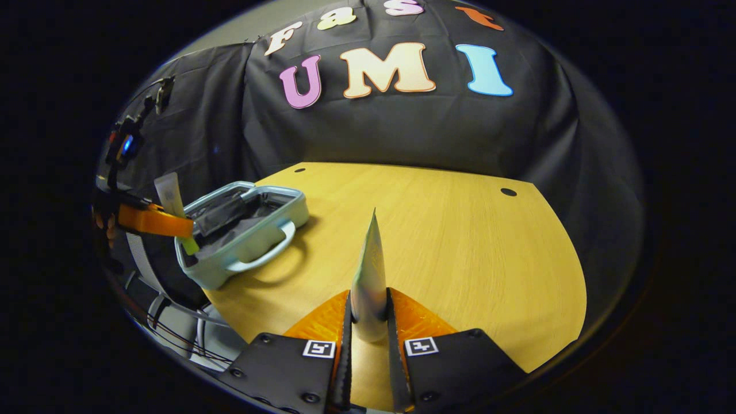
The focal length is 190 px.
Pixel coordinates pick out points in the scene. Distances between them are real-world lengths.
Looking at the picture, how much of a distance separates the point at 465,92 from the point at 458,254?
0.650 metres

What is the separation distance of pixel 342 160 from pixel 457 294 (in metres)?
0.785

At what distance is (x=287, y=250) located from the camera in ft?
1.141

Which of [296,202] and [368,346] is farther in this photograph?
[296,202]

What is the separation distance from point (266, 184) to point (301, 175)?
0.170 m

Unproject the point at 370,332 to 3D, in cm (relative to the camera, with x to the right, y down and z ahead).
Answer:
(0.2, 10.1, 10.9)

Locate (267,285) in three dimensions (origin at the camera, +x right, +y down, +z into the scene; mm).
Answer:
(-176, 147, 264)

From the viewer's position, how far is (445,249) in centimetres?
31.0

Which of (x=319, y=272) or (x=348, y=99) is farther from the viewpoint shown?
(x=348, y=99)

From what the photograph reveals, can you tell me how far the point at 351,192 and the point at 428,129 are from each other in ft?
1.357

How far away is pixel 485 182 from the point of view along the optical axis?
55.2 centimetres

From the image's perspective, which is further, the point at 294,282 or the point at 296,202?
the point at 296,202

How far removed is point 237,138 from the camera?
876mm

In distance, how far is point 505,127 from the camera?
481 mm

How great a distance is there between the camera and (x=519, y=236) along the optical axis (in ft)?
0.985

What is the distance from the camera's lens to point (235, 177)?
937mm

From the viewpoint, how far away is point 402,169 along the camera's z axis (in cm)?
70.4
